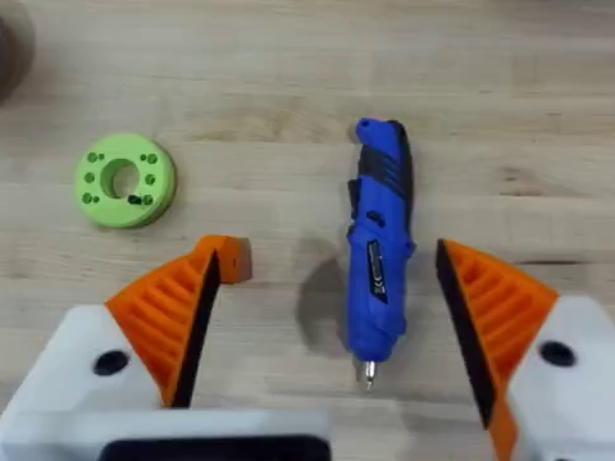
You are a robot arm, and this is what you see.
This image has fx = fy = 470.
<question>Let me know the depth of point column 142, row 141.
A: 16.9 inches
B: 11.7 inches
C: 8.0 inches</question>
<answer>A</answer>
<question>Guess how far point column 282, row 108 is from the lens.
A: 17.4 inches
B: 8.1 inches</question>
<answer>A</answer>
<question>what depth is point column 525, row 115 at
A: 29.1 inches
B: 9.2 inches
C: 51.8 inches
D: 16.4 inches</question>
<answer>D</answer>
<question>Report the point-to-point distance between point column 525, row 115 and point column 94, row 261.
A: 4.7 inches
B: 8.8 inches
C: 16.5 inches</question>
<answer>C</answer>
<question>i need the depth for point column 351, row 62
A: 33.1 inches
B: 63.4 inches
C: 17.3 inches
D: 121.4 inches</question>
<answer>C</answer>
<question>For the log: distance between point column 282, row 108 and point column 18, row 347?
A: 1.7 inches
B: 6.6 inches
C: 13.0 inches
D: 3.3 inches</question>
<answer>C</answer>
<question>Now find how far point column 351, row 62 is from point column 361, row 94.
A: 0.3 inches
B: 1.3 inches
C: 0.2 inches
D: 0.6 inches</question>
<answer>B</answer>
